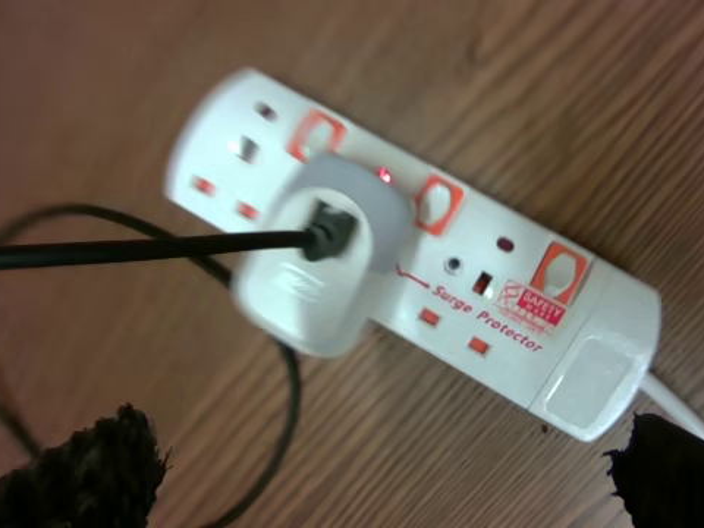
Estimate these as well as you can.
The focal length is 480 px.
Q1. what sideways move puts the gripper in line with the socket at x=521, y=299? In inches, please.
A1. 1.8 right

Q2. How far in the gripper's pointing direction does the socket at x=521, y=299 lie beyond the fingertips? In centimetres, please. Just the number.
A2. 8.9

